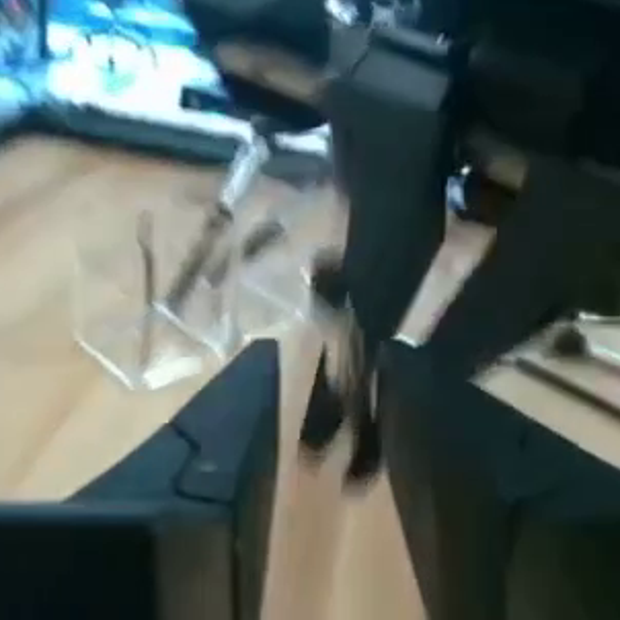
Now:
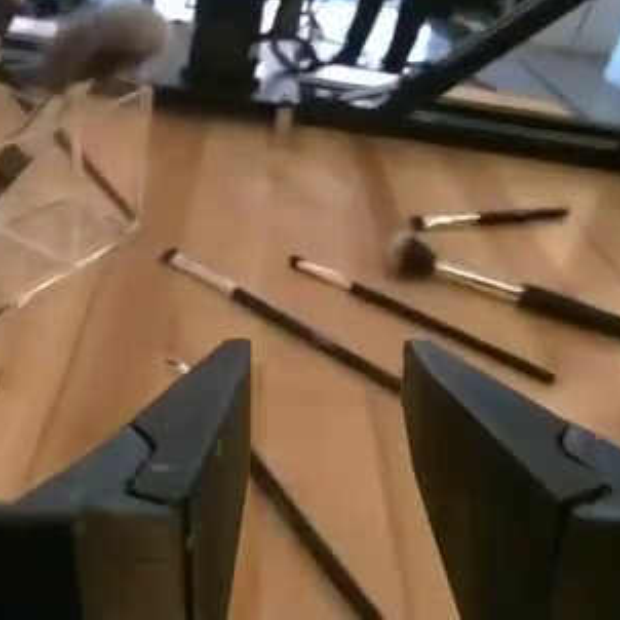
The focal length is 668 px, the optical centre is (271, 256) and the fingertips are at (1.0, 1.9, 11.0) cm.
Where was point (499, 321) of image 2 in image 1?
out of view
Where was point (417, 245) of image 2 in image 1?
[573, 331]
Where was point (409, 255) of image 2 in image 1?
[565, 339]
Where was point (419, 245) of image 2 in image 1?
[575, 331]
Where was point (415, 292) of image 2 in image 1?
[572, 369]
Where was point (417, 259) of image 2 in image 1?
[571, 342]
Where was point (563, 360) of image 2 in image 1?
out of view
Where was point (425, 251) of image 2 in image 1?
[579, 336]
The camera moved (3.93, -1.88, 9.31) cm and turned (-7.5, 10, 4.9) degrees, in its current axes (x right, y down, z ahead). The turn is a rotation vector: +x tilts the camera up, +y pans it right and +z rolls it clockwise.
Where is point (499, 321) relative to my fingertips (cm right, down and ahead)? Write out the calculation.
In image 1: out of view, so can't triangulate
Depth by eye ≈ 34.0 cm
Right of the camera = (x - centre x) × depth / focal length = (499 - 271) × 34.0 / 668 = 11.6 cm
Down from the camera = (y - centre y) × depth / focal length = (321 - 256) × 34.0 / 668 = 3.3 cm
Offset = (right, down, depth) - fingertips = (11.6, 3.3, 34.0) - (1.0, 1.9, 11.0) = (10.6, 1.4, 23.0) cm
Between the fingers? no
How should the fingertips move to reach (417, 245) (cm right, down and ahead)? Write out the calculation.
In image 1: (573, 331)
Lens distortion: small, but the point shifts too little to triangulate reliably
Depth by eye ≈ 36.1 cm
Right of the camera = (x - centre x) × depth / focal length = (417 - 271) × 36.1 / 668 = 7.9 cm
Down from the camera = (y - centre y) × depth / focal length = (245 - 256) × 36.1 / 668 = -0.6 cm
Offset = (right, down, depth) - fingertips = (7.9, -0.6, 36.1) - (1.0, 1.9, 11.0) = (6.9, -2.5, 25.1) cm
Between the fingers? no
